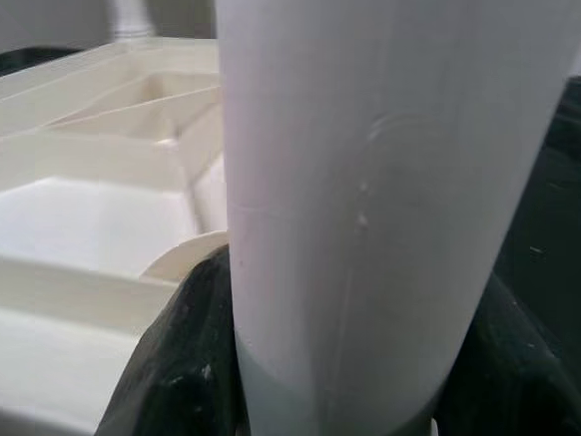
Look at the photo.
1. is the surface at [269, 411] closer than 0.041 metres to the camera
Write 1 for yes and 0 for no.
0
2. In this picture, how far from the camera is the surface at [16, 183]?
0.255 metres
